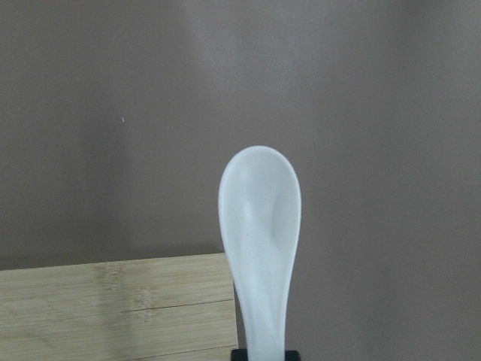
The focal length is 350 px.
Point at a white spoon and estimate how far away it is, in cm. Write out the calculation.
Position in the image: (259, 192)
Opposite edges: (226, 253), (294, 253)
Size in the image = 294 - 226 = 68 px
Real size ≈ 3.1 cm
Depth = focal length * real size / size in the image = 350 * 3.1 / 68 = 16.0 cm
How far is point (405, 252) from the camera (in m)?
0.308
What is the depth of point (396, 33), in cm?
36.1
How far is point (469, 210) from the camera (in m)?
0.333
